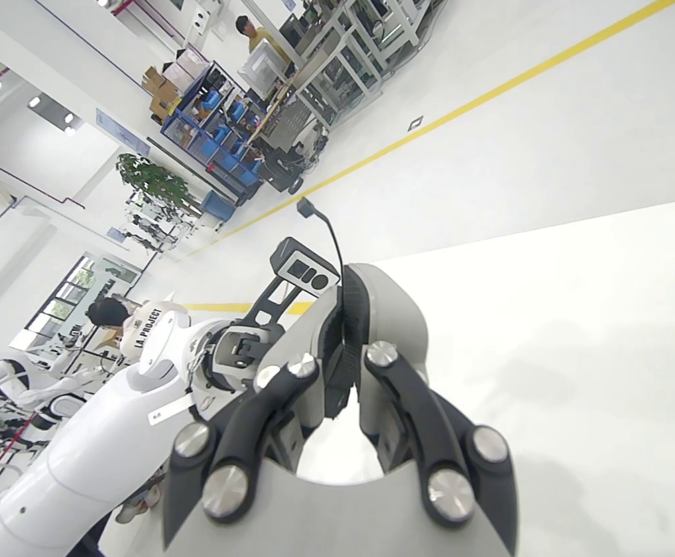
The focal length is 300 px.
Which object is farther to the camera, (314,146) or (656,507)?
(314,146)

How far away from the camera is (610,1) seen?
1541mm

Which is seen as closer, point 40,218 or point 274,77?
point 274,77

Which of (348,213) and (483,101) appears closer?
(483,101)

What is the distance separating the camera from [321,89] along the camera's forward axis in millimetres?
3829

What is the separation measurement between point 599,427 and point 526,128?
1.698 meters

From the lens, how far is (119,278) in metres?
6.089

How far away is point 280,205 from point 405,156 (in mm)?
1986

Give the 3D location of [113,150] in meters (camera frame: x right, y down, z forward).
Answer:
(-4.201, -2.384, 5.637)

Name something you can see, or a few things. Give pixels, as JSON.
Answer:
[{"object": "zip tie", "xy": [337, 247]}]

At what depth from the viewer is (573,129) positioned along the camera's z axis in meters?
1.303

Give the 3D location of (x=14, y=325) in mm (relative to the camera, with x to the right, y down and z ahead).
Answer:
(-5752, 851, 5332)

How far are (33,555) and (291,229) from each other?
2996 millimetres

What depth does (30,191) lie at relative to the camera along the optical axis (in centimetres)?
542.4

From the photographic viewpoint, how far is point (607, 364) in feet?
0.935

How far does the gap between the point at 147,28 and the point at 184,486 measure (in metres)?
7.936

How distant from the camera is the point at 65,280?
5697 millimetres

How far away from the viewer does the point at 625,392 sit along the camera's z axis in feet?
0.870
